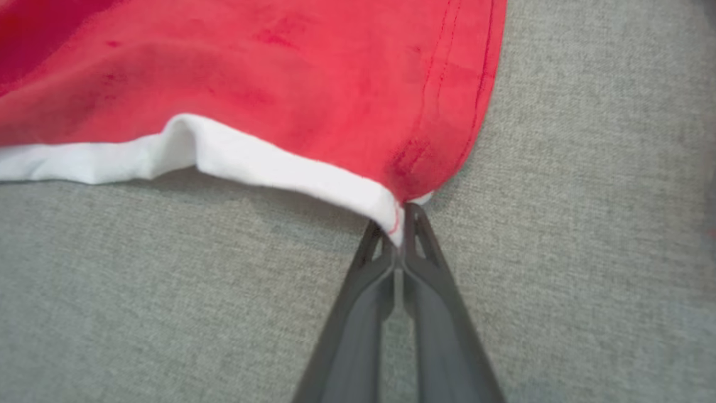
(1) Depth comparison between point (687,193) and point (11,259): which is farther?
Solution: point (11,259)
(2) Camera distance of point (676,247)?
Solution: 8.6 cm
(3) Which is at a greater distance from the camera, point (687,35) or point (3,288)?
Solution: point (3,288)
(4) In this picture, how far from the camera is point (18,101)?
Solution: 14.4 cm
